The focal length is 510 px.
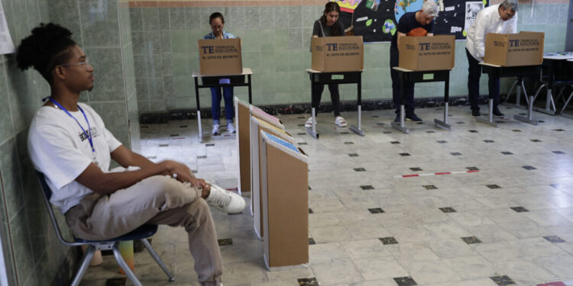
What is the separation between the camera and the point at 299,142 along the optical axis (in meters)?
6.09

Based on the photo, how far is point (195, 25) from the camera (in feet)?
24.1

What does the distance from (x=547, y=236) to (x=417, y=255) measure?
932mm

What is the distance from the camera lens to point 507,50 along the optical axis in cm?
636

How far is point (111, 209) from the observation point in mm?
2170

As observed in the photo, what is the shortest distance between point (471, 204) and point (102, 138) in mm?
2779

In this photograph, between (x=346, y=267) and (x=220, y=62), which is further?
(x=220, y=62)

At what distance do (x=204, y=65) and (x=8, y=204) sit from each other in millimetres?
4244

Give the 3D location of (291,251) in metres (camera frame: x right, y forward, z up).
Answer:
(0.03, 2.90, -0.62)

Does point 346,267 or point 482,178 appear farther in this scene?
point 482,178

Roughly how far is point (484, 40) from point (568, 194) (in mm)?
3403

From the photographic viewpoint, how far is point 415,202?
3.98 meters

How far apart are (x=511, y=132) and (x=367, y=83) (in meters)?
2.41

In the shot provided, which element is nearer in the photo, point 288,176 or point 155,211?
point 155,211

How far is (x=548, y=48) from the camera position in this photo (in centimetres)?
846

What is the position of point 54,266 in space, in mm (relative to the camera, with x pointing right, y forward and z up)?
(-1138, 2486, -607)

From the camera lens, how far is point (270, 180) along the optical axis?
2729 millimetres

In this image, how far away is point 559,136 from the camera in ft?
20.0

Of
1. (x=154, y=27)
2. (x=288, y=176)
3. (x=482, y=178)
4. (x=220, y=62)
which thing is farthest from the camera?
(x=154, y=27)

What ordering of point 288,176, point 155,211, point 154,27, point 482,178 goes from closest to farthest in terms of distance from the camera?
point 155,211 < point 288,176 < point 482,178 < point 154,27

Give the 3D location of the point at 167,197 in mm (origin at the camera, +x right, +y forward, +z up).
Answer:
(-518, 2207, -236)

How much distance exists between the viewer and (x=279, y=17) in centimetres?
755

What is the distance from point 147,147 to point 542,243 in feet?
14.2
